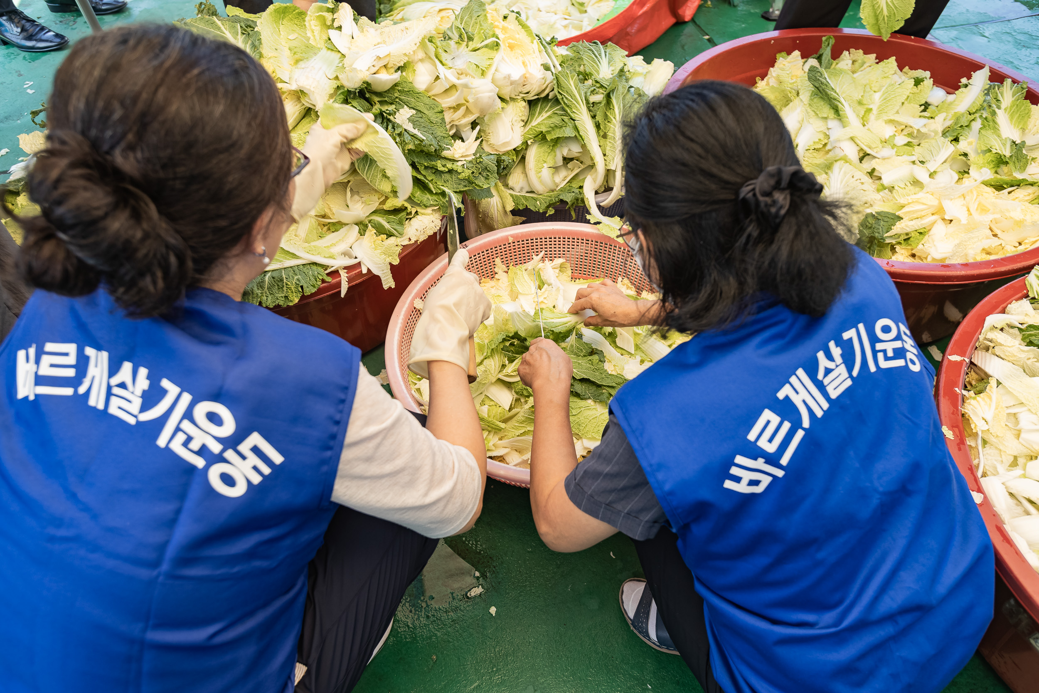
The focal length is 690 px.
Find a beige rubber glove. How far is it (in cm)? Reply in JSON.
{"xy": [449, 318], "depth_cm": 100.0}
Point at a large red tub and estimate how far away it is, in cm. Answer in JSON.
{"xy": [365, 296], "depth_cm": 130.9}
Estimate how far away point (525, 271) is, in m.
1.285
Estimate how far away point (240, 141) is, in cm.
60.6
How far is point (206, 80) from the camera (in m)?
0.590
